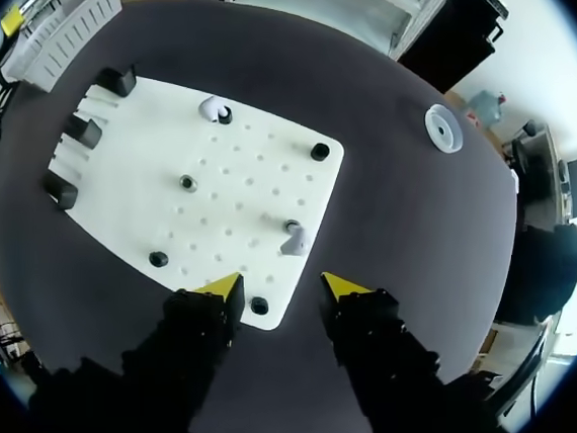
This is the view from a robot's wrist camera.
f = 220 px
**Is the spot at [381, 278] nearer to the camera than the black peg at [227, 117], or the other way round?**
The black peg at [227, 117].

